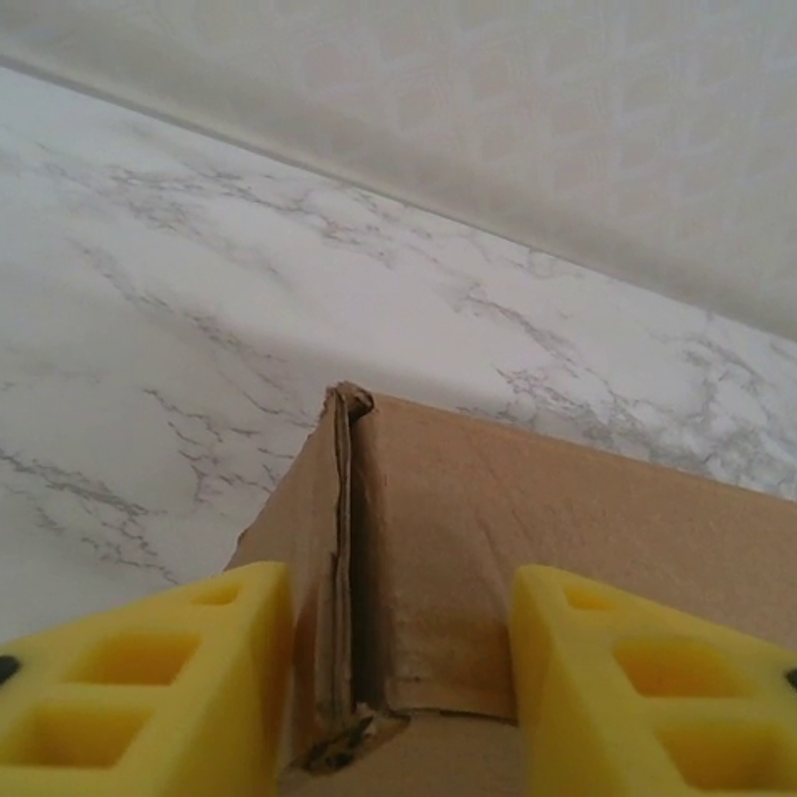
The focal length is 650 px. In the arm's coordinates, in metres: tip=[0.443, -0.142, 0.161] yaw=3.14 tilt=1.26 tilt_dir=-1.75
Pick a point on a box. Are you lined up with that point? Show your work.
Box: at (405, 515)
Spot straight below the gripper: (404, 598)
Error right in the picture ≈ -0.003 m
Error up in the picture ≈ 0.010 m
Picture right, in the arm's axes = (cos(yaw), sin(yaw)) = (cos(3.14), sin(3.14)) = (-1.000, 0.002)
Picture up, in the arm's axes = (-sin(yaw), cos(yaw)) = (-0.002, -1.000)
Move = error right × picture right + error up × picture up = -0.003 × (-1.000, 0.002) + 0.010 × (-0.002, -1.000) = (0.003, -0.010) m
Goal = tip + move = (0.443, -0.142) + (0.003, -0.010) = (0.446, -0.152) m
Distance to move = √(0.003² + (-0.010)²) = 0.010 m
Lined up (within 0.02 m)? 0.010 < 0.02, so yes
